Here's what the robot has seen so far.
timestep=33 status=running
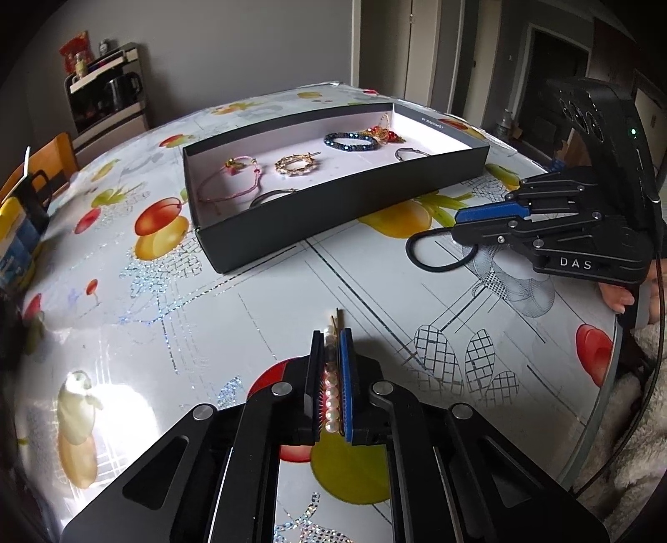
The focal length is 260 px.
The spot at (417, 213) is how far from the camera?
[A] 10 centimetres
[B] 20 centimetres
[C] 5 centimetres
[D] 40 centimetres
[B]
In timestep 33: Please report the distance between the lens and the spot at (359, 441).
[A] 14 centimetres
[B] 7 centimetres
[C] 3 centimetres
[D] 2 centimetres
[B]
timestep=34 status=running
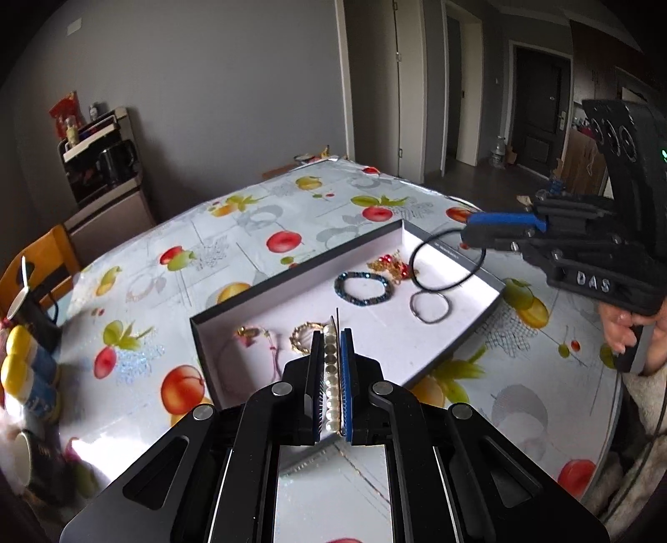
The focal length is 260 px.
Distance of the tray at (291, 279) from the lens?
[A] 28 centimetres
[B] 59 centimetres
[A]
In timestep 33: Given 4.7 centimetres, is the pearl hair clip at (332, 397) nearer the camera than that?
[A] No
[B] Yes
[A]
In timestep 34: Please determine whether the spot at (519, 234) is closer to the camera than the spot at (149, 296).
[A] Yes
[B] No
[A]
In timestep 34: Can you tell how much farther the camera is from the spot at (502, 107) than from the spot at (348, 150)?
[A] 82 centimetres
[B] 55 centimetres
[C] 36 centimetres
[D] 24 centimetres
[A]
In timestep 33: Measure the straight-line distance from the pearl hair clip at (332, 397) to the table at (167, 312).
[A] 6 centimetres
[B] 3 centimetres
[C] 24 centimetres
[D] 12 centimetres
[D]
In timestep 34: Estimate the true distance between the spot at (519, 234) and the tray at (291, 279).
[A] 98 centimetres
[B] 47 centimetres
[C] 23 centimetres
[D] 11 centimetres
[C]
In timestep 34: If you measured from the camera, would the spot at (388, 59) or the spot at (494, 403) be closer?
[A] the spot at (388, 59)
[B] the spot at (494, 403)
[B]
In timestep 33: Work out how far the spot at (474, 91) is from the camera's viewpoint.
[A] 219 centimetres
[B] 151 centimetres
[A]
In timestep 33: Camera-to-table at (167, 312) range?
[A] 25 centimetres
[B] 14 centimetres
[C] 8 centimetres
[B]
